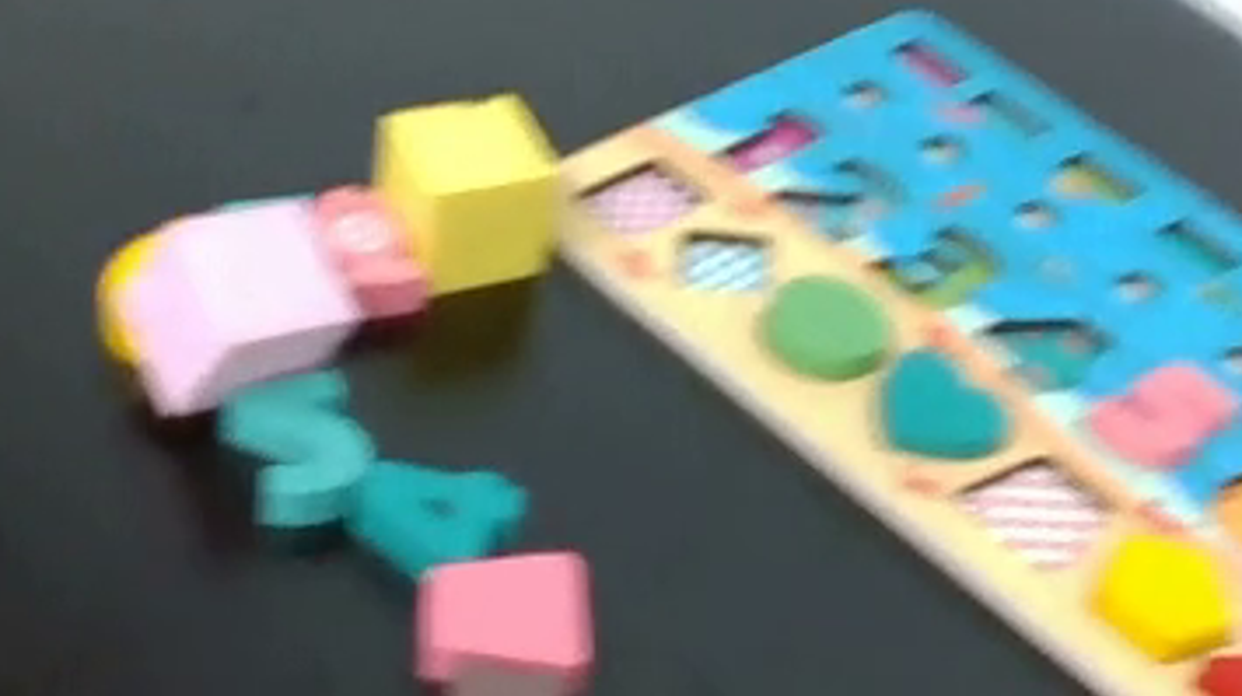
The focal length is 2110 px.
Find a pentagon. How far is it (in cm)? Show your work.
Location: (1159, 589)
Edges: (1093, 598), (1226, 598)
Apparent size = 1226 - 1093 = 133 px
True size ≈ 3.2 cm
Distance = focal length * true size / apparent size = 2110 * 3.2 / 133 = 50.8 cm
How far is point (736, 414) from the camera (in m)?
0.527
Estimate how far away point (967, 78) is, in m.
0.649
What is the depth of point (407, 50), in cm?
61.8
